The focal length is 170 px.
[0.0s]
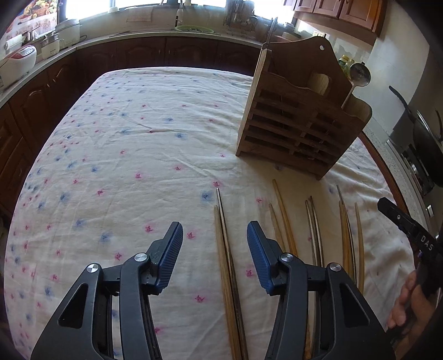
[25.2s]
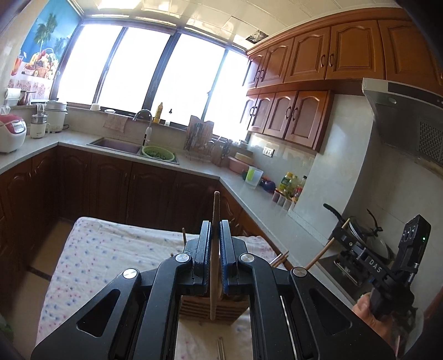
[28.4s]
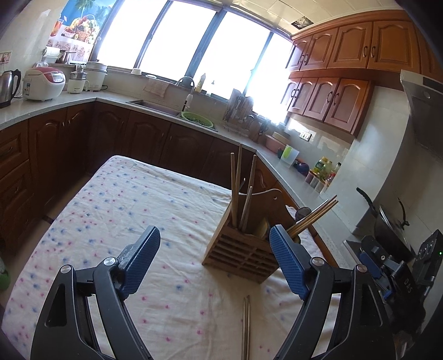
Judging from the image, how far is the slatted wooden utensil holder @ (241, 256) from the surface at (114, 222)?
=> 267 millimetres
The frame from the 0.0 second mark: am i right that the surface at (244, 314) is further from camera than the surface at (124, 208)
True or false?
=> false
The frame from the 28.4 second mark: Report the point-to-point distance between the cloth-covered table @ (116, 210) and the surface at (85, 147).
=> 1303 millimetres
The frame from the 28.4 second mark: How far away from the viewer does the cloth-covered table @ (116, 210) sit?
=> 338 millimetres
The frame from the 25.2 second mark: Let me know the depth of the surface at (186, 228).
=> 1529 millimetres
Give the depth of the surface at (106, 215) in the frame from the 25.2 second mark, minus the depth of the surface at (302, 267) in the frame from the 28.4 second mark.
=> 1186 millimetres
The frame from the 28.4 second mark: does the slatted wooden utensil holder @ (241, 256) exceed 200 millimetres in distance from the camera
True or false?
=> true
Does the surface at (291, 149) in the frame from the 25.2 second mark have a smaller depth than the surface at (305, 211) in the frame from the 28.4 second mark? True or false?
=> false
